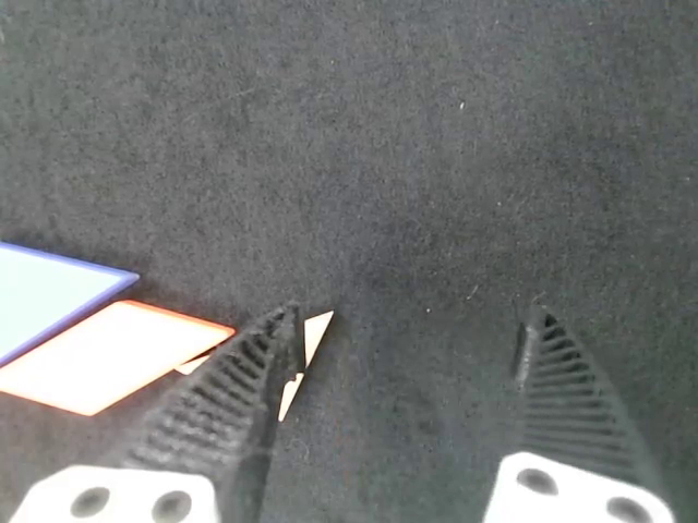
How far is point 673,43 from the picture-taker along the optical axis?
14.7 cm

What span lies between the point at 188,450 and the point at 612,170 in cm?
13.7

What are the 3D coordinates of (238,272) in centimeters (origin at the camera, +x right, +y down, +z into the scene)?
(-3.2, 0.6, 15.3)

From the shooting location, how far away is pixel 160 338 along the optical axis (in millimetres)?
146

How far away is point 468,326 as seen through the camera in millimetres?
150

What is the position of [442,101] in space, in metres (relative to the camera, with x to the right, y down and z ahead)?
(0.030, -0.046, 0.150)

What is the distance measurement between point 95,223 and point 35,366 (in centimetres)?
4.6

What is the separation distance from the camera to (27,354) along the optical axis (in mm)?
147

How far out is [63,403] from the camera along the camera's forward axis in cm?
14.7

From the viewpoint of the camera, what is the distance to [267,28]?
0.15m

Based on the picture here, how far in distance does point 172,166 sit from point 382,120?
0.217 ft

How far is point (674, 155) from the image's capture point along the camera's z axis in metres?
0.15

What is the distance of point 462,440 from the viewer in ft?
0.50

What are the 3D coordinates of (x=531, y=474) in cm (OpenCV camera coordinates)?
(2.9, 3.4, 7.7)

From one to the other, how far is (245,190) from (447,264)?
6.6 centimetres

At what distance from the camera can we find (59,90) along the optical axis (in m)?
0.15
